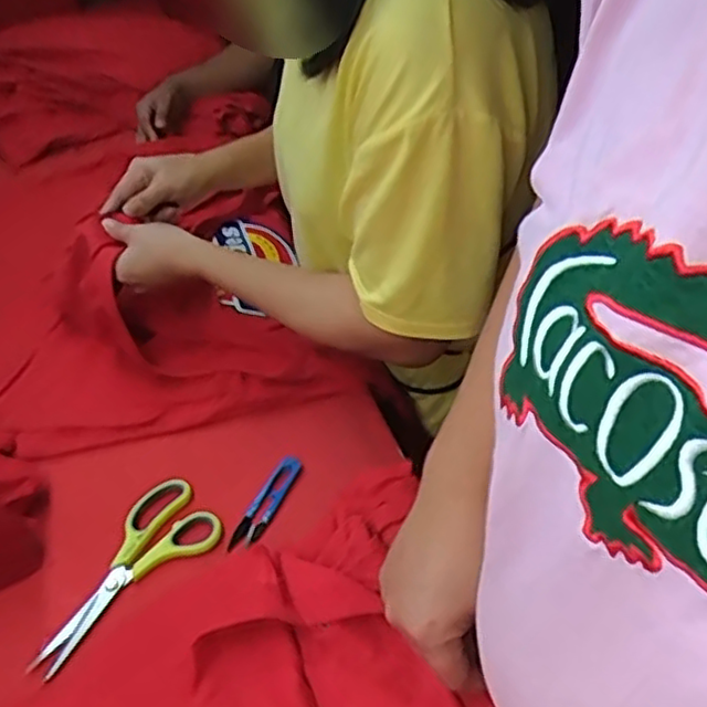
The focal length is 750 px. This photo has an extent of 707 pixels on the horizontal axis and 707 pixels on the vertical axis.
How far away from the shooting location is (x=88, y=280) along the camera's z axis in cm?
74.2

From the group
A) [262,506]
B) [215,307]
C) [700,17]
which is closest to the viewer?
[700,17]

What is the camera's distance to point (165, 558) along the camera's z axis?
626mm

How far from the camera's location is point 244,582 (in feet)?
1.796

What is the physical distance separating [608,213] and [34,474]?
60.0cm

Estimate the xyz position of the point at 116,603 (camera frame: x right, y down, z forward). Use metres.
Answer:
(-0.190, 0.201, 0.598)

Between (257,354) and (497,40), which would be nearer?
(497,40)

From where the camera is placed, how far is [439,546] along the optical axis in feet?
1.572

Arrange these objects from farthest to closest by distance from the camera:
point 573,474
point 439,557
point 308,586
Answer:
1. point 308,586
2. point 439,557
3. point 573,474

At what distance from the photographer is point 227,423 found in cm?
72.6

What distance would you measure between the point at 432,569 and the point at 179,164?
0.527m

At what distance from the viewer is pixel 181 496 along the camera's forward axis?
2.195ft

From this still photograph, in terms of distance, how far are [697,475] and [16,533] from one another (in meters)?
0.589

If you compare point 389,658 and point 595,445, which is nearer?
point 595,445

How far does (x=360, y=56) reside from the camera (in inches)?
21.10

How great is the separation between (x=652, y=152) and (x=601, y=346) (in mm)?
62

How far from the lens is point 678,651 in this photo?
228mm

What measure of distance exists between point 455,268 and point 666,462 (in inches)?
14.51

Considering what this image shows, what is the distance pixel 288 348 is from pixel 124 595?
0.289 meters

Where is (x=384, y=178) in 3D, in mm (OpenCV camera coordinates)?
(23, -129, 552)

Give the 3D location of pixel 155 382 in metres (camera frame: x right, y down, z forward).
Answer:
(-0.206, 0.030, 0.776)

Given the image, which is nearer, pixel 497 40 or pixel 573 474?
pixel 573 474

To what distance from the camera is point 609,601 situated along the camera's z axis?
0.255 m
